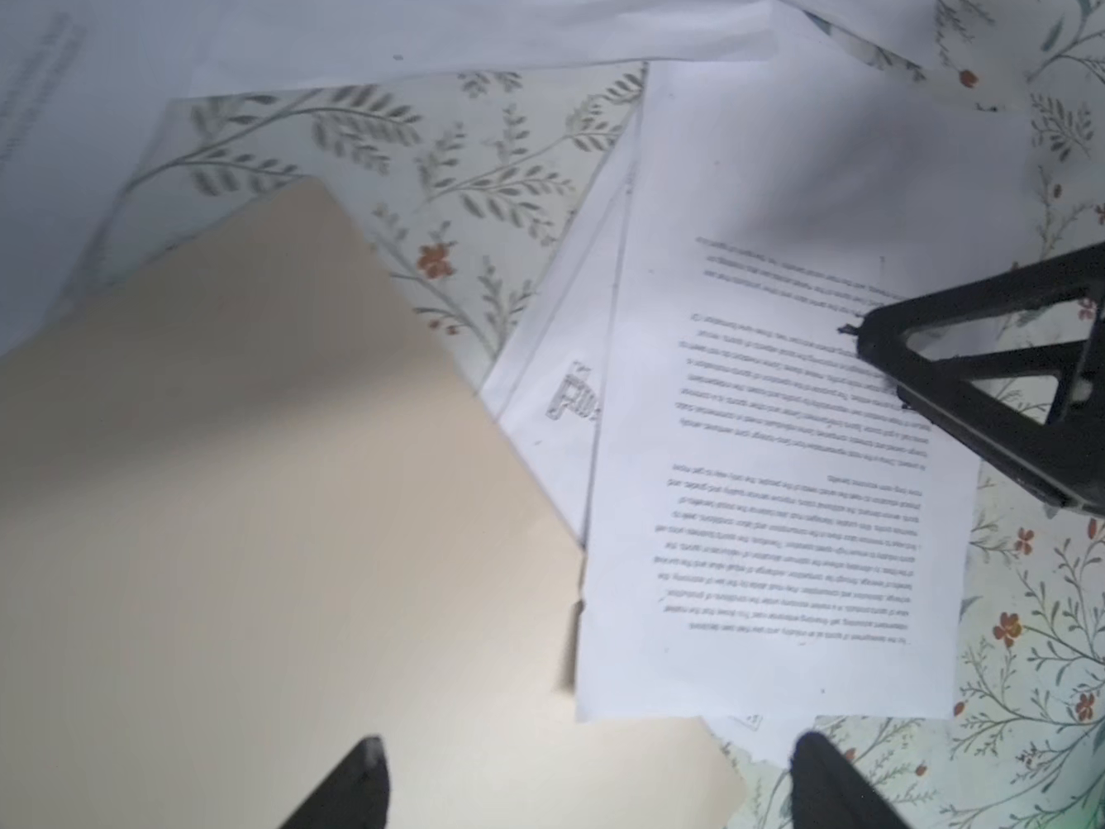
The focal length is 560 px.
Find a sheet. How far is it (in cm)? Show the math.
Position in the image: (783, 497)
Edges: (753, 714), (848, 58)
Span in the image = sqrt((848 - 753)^2 + (714 - 58)^2) = 663 px
Physical span ≈ 29.8 cm
Depth = focal length * physical span / span in the image = 560 * 29.8 / 663 = 25.2 cm
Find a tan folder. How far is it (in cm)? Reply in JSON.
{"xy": [205, 545], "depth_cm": 19.1}
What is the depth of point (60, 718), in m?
0.18
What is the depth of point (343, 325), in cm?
20.5
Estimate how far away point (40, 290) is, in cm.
17.9
